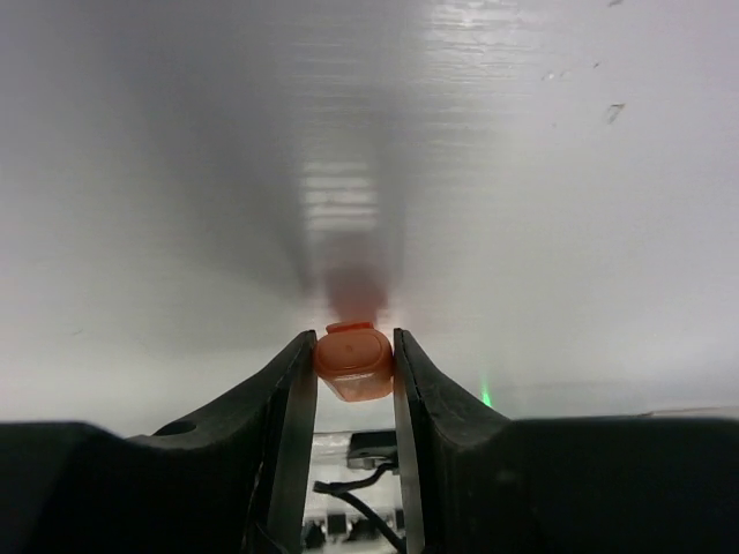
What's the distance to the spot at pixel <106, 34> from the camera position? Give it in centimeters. 7.2cm
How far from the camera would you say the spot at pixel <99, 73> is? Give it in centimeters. 7.7cm
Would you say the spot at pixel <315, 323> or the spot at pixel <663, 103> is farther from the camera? the spot at pixel <315, 323>
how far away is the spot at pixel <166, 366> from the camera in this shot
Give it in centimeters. 18.7cm
